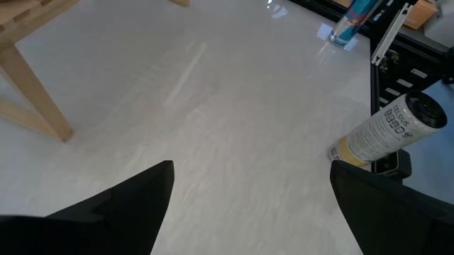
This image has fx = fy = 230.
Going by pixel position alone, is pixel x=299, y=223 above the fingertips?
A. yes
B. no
B
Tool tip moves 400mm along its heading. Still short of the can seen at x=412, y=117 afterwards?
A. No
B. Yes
A
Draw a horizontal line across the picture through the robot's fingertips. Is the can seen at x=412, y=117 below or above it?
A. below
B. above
B
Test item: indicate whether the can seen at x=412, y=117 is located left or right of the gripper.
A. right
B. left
A
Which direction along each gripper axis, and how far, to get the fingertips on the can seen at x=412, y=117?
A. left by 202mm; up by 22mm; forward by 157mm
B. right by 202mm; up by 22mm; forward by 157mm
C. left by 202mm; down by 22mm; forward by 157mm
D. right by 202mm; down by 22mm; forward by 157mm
D
